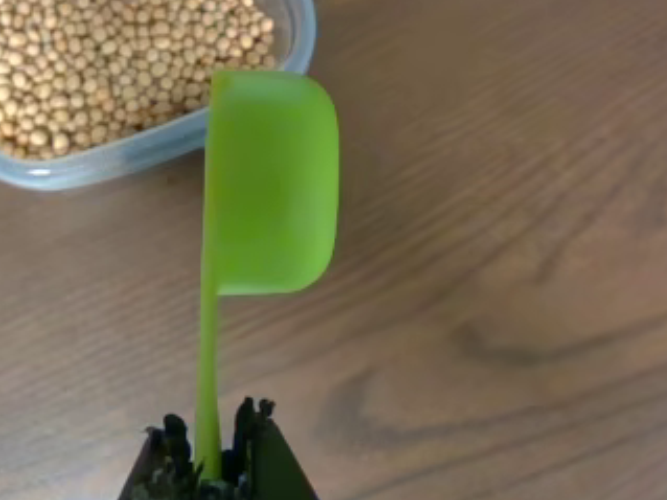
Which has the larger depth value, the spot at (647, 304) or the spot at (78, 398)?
the spot at (647, 304)
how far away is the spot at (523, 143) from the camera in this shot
roughly 39.0 cm
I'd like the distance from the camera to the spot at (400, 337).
roughly 35.5 cm
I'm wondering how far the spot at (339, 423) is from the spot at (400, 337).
roughly 5.3 cm
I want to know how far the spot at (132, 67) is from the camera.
roughly 28.8 cm
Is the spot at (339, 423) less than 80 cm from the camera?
yep
